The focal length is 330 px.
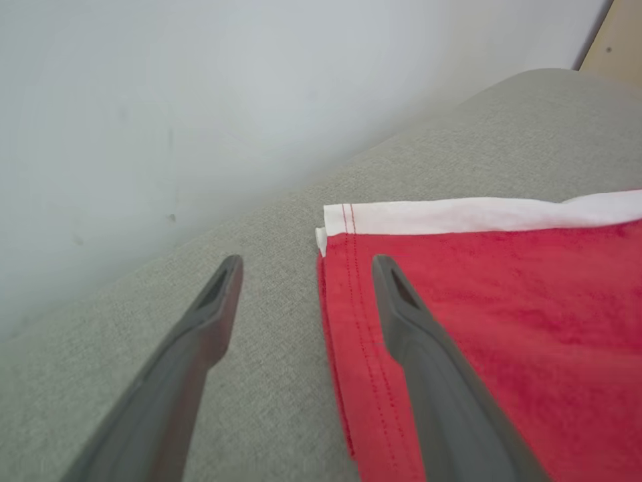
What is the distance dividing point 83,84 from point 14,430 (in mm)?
221

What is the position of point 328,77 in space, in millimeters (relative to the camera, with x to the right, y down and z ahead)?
(8, -191, 377)

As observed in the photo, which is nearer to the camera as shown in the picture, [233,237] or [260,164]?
[233,237]

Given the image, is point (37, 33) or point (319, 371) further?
point (37, 33)

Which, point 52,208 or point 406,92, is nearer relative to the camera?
point 52,208

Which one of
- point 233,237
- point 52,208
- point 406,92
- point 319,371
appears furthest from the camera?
point 406,92

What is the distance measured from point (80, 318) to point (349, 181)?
19.7cm

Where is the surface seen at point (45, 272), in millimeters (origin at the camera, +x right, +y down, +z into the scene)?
(-249, 29, 278)

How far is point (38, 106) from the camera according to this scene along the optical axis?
211 mm

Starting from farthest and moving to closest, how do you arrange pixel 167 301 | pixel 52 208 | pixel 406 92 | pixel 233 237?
pixel 406 92
pixel 52 208
pixel 233 237
pixel 167 301

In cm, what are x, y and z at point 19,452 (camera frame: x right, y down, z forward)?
(-12.3, 8.7, 12.2)

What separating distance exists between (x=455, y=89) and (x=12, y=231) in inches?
25.76

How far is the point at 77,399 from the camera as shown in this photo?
0.14m

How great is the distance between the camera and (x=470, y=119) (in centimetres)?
32.0

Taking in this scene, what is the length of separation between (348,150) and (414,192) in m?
0.26

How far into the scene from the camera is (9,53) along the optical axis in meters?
0.18

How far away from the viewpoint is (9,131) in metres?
0.21

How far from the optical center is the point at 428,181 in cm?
24.6

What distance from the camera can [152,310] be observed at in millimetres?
173

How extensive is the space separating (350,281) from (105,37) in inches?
9.42

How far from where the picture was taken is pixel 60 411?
0.13 m

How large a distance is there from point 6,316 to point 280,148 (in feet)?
1.04

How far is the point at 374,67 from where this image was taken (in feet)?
1.38
